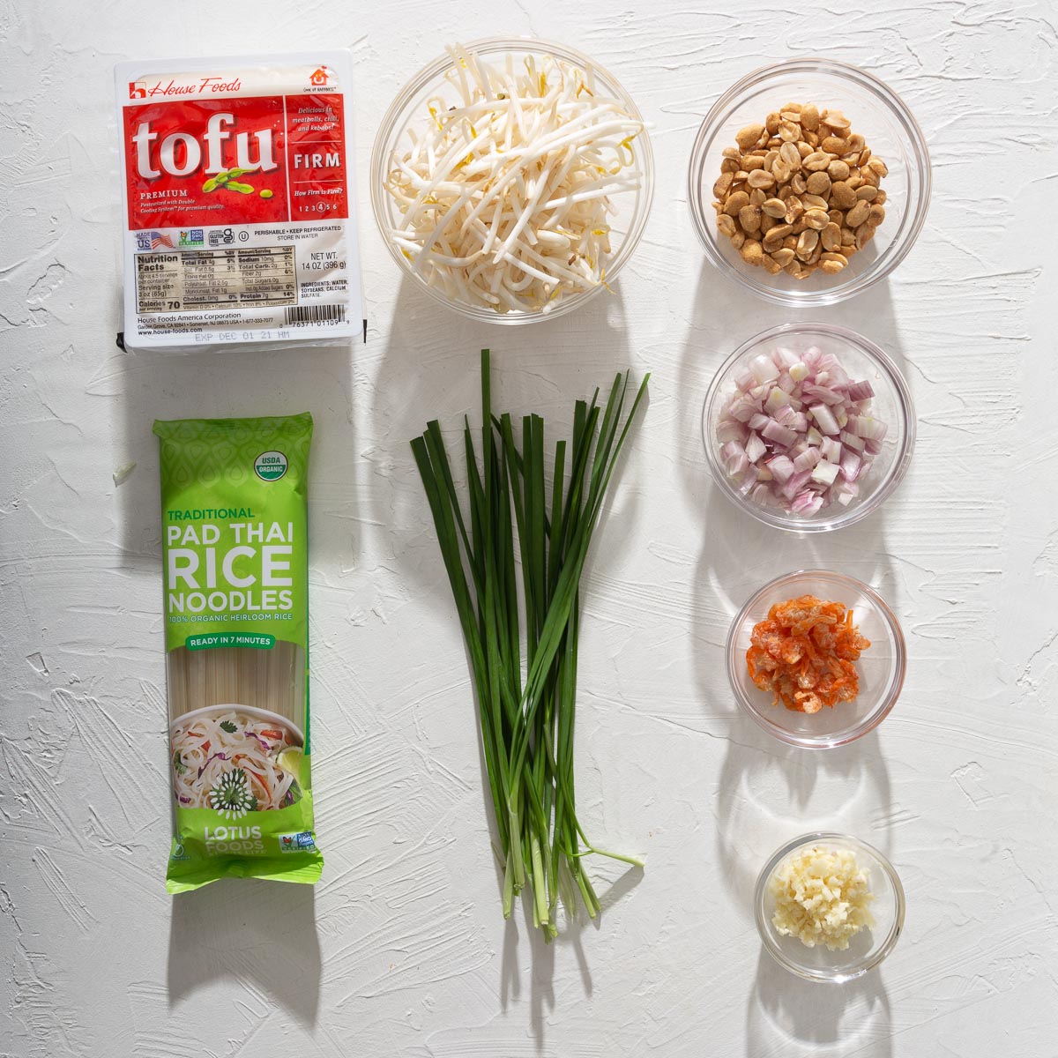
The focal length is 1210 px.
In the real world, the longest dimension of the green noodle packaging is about twenty-two centimetres.
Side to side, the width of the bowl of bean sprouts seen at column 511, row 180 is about thirteen centimetres.
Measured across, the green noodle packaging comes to seven centimetres.
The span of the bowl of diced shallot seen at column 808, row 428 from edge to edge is ten centimetres.
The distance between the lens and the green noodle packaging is fifty-nine centimetres.
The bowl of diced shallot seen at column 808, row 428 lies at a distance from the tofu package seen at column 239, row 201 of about twenty-nine centimetres.
